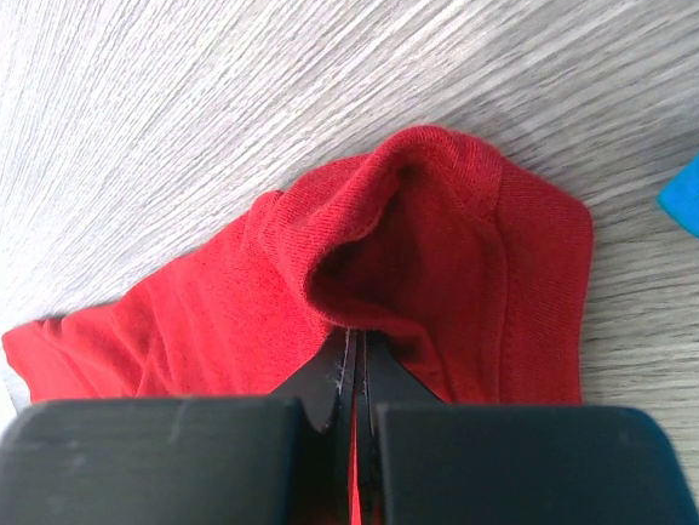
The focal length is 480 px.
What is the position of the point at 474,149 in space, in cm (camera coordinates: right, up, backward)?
(2.7, 2.4, -10.2)

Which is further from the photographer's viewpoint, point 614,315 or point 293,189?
point 293,189

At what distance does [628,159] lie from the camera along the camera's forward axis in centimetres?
9.2

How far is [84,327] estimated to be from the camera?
0.317 m

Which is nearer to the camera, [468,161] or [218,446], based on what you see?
[218,446]

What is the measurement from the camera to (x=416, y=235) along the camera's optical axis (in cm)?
12.5

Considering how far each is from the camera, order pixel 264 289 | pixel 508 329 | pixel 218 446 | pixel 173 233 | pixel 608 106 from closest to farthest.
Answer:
1. pixel 218 446
2. pixel 608 106
3. pixel 508 329
4. pixel 264 289
5. pixel 173 233

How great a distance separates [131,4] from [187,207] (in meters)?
0.084

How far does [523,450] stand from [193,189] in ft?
0.635

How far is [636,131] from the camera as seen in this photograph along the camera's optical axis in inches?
3.52

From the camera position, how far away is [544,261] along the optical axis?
0.344ft

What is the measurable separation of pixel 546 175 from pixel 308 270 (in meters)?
0.060

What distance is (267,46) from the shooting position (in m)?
0.151

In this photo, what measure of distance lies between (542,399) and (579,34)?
0.082 metres

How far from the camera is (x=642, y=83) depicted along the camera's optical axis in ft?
0.285

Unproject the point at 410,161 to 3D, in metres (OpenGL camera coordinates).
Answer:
(0.015, 0.024, -0.114)

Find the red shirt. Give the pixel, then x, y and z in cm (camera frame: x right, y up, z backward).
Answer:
[462, 247], at (2.8, 0.4, -11.8)

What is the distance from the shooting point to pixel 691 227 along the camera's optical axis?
0.266 ft
